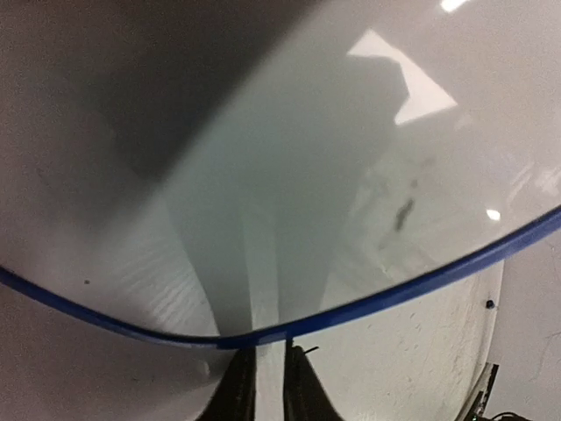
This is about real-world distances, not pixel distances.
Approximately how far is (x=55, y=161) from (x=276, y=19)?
88 millimetres

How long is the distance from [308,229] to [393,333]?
0.106m

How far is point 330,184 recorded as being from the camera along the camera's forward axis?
0.117 m

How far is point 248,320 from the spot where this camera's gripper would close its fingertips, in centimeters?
1.6

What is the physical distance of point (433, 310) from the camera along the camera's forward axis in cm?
20.7

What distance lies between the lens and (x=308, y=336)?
4.49 inches

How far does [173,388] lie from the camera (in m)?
0.078

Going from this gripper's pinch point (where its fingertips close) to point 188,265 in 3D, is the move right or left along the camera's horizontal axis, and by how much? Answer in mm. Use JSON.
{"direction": "left", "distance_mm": 24}

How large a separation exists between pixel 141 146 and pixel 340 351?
0.121 m

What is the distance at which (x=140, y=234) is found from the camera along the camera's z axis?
2.88 inches

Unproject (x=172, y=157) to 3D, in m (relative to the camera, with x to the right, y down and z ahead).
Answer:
(-0.028, -0.013, 0.078)

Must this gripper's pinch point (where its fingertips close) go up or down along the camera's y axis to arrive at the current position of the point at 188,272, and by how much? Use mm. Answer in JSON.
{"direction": "up", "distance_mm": 32}

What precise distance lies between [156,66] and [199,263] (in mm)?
58

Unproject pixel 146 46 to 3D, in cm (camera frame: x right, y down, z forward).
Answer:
(-3.6, -4.5, 7.1)

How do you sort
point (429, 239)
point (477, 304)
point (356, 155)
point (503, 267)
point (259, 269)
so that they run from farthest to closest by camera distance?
point (503, 267) → point (477, 304) → point (429, 239) → point (356, 155) → point (259, 269)

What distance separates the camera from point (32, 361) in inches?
2.06

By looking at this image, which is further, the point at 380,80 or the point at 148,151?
the point at 380,80

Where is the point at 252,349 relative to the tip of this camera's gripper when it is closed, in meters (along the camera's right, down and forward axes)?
(-0.007, -0.005, -0.004)

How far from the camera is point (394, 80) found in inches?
5.80

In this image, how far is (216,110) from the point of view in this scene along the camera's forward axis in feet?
0.279

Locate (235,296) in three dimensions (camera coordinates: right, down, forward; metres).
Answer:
(-0.012, 0.029, 0.092)

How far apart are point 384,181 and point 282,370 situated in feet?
0.328

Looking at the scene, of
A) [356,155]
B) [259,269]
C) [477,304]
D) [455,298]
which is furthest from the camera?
[477,304]

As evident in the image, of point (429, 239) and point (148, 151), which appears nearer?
point (148, 151)

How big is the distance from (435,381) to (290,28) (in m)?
0.329

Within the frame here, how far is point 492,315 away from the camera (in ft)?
1.506
